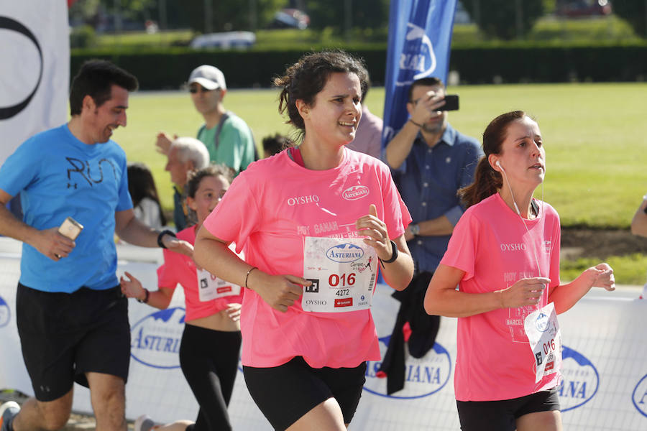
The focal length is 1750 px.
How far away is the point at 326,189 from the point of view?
664 centimetres

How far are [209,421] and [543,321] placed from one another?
2924mm

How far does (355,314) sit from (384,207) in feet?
1.72

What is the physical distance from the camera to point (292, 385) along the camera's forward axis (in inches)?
255

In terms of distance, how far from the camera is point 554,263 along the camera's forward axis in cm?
725

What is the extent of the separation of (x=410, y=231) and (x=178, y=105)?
6476 centimetres

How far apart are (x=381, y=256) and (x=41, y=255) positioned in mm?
3236

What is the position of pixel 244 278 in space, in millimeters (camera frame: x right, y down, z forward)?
(-296, 236, 6566)

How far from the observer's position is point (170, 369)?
11945mm

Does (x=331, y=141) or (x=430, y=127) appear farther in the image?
(x=430, y=127)

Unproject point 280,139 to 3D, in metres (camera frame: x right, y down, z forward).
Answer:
(-0.36, -0.63, 14.54)

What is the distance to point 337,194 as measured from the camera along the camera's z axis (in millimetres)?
6648

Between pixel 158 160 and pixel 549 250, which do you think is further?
pixel 158 160

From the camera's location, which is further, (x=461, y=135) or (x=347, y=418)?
(x=461, y=135)

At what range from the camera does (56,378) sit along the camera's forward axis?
9398 mm

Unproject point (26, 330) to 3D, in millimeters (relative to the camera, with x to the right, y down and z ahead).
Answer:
(-1612, 627, 9500)

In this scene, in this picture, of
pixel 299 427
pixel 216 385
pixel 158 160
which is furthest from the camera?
pixel 158 160

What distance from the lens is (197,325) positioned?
9586mm

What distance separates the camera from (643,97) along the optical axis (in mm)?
71437

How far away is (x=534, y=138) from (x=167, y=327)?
219 inches

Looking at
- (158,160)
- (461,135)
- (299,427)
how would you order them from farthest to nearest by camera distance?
(158,160)
(461,135)
(299,427)

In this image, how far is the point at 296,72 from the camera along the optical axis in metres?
6.81

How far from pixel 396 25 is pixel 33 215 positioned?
2.97m
